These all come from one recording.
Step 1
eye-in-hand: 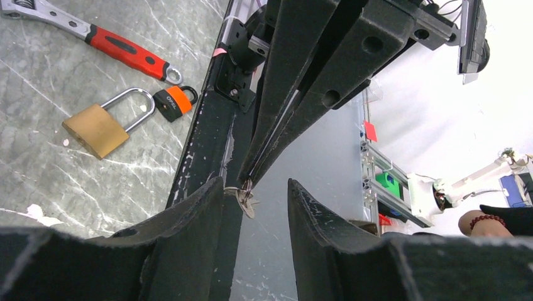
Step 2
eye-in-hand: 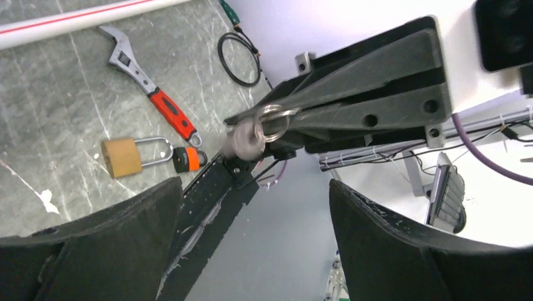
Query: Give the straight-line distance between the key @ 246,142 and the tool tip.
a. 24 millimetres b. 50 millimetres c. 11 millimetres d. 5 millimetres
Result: a
